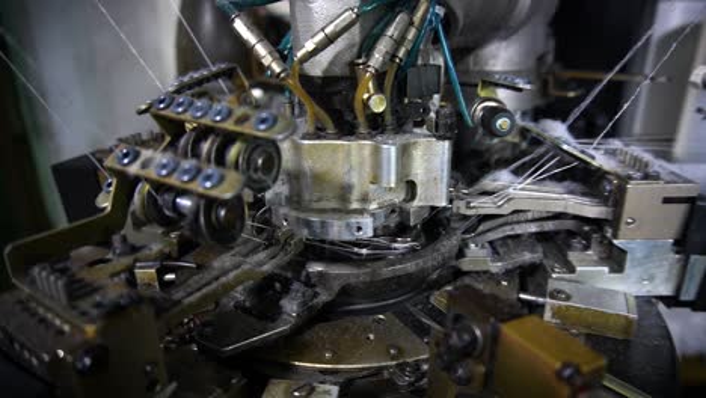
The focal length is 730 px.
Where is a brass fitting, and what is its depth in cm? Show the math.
Position in the image: (328, 35)
Endpoints: (297, 61), (358, 9)
Apparent span = √((358 - 297)² + (61 - 9)²) = 80 px
Real span ≈ 5.5 cm
Depth = focal length · real span / apparent span = 730 · 5.5 / 80 = 50.2 cm
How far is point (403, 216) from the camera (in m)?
0.572
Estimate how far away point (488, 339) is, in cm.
42.7
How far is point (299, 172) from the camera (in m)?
0.541
